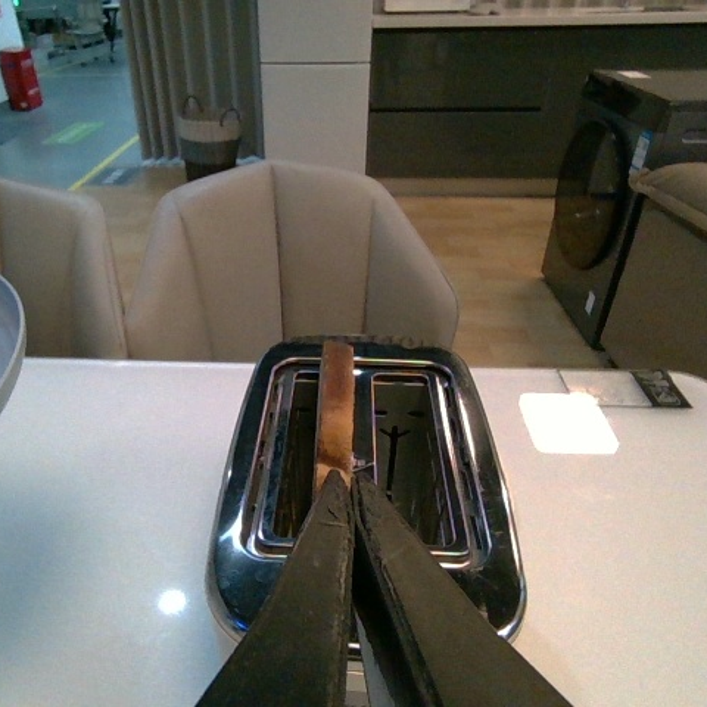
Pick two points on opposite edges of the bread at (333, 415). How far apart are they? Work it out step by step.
Actual size ~ 1.9 cm
Edge pixels: (317, 415), (353, 417)
Apparent size = sqrt((353 - 317)**2 + (417 - 415)**2) = 36 px
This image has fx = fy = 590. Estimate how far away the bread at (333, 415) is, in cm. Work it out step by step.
Distance = focal length * actual size / apparent size = 590 * 1.9 / 36 = 31.1 cm
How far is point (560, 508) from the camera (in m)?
0.55
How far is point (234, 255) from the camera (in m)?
0.90
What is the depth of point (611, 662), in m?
0.43
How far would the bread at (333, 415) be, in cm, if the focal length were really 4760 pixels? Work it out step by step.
Distance = focal length * actual size / apparent size = 4760 * 1.9 / 36 = 251.2 cm
